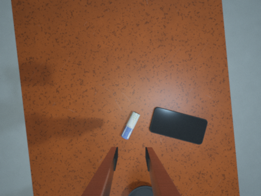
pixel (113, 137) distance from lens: 14.2 inches.
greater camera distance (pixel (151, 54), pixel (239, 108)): Pixel (239, 108).
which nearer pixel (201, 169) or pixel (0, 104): Pixel (201, 169).
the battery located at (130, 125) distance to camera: 13.3 inches.
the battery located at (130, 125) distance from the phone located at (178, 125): 4.9 inches.
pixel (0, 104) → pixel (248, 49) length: 72.0 inches.
